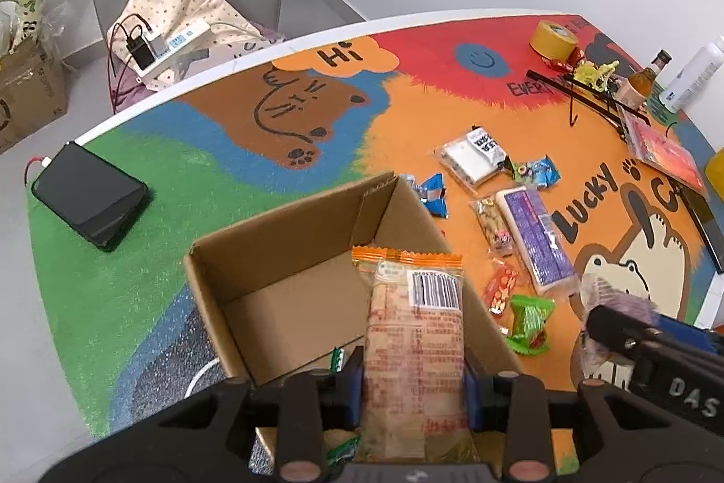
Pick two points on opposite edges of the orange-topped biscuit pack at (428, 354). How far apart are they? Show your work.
Real span ≈ 3.3 cm
Endpoints: (365, 355), (464, 354)
Apparent span = √((464 − 365)² + (355 − 354)²) = 99 px
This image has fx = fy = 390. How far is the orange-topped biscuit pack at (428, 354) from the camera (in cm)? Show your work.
Depth = focal length × real span ÷ apparent span = 390 × 3.3 ÷ 99 = 13.0 cm
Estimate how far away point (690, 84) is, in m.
0.62
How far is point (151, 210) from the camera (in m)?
0.30
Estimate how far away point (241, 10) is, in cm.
73.1
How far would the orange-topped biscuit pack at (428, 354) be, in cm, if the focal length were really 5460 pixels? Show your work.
Depth = focal length × real span ÷ apparent span = 5460 × 3.3 ÷ 99 = 182.0 cm
